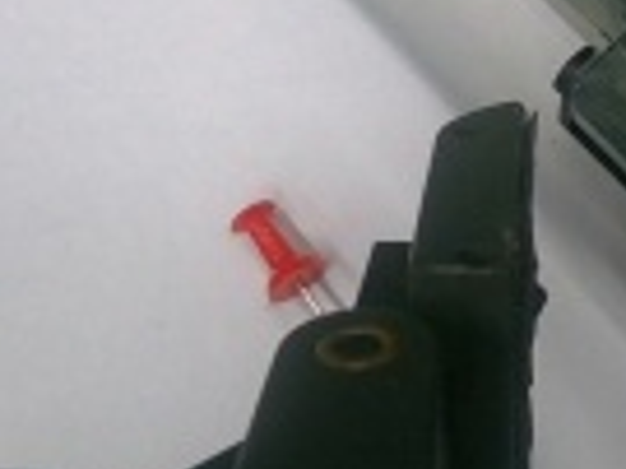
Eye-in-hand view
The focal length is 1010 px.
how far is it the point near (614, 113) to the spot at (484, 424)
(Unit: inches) 1.7in.
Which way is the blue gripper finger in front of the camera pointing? The gripper part in front of the camera is black, not blue, and it points up the picture.
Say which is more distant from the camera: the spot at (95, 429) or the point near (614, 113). The spot at (95, 429).
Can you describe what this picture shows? A red pushpin lies on a pale surface, with its metal pin partly hidden behind a black gripper, and another dark object is at the upper right edge.
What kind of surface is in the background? A plain, whitish surface
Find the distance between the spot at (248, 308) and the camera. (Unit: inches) 6.0in.
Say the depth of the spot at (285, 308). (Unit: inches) 5.9in.
